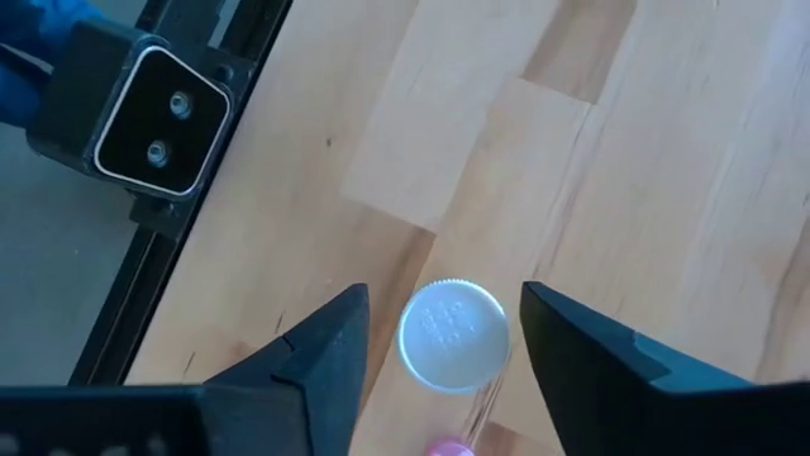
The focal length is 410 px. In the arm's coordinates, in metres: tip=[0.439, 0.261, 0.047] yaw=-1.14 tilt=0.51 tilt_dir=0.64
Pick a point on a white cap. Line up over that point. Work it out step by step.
White cap: at (452, 332)
Spot straight below the gripper: (453, 299)
Offset right in the picture: about 0.000 m
Offset up in the picture: about -0.008 m
Picture right, in the arm's axes = (cos(yaw), sin(yaw)) = (cos(-1.14), sin(-1.14)) = (0.418, -0.909)
Picture up, in the arm's axes = (-sin(yaw), cos(yaw)) = (0.909, 0.418)
Move = offset right * picture right + offset up * picture up = 0.000 * (0.418, -0.909) + (-0.008) * (0.909, 0.418) = (-0.007, -0.003) m
Target = tip + move = (0.439, 0.261) + (-0.007, -0.003) = (0.432, 0.258) m
Distance to move = sqrt((-0.007)^2 + (-0.003)^2) = 0.008 m
Already lined up (within 0.02 m)? 0.008 < 0.02, so yes
